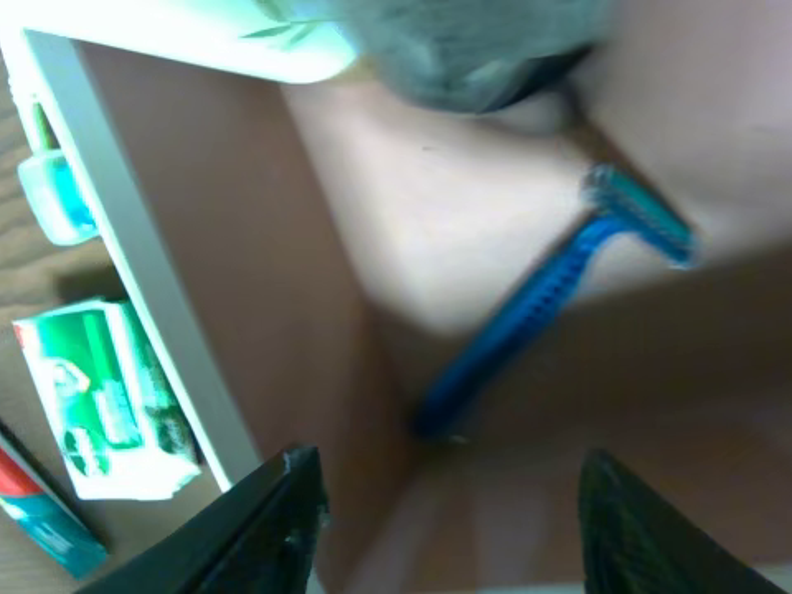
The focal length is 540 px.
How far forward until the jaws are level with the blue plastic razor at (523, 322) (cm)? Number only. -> 8.9
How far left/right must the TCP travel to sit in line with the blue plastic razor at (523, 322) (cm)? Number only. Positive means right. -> +2.6
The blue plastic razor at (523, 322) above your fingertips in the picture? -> yes
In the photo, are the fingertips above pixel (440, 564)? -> yes
